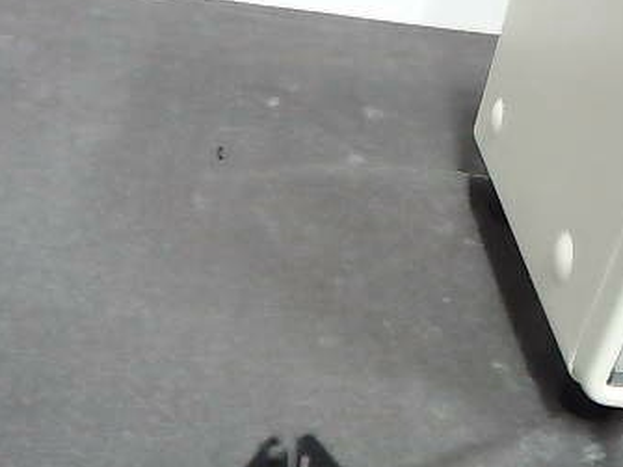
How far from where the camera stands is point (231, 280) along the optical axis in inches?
14.14

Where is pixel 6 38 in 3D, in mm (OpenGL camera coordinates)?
(-200, 128, -554)

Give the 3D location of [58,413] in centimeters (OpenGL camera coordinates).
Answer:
(-8.5, -6.0, -27.9)

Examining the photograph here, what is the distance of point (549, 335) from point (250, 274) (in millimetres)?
129

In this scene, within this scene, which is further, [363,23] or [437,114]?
[363,23]

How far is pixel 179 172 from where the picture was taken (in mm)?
434

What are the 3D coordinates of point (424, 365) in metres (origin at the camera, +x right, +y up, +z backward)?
(0.044, -0.051, -0.328)

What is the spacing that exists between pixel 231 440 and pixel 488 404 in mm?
98

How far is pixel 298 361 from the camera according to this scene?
1.048 ft

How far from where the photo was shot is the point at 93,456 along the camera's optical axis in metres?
0.266

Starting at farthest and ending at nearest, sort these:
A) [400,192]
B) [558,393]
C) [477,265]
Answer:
1. [400,192]
2. [477,265]
3. [558,393]

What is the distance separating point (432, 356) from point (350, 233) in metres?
0.091

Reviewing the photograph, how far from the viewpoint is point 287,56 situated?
0.599 metres

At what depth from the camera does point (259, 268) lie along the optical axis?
0.369 metres

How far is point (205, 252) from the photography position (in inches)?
14.76

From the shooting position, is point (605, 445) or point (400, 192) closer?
point (605, 445)

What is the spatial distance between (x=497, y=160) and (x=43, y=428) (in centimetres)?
23.9

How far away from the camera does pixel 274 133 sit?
49.0 cm

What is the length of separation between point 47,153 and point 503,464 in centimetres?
27.3

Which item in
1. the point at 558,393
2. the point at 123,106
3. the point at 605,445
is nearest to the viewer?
the point at 605,445

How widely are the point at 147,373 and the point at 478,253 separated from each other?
178mm

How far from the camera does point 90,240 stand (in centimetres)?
36.9

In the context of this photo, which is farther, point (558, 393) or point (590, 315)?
point (558, 393)
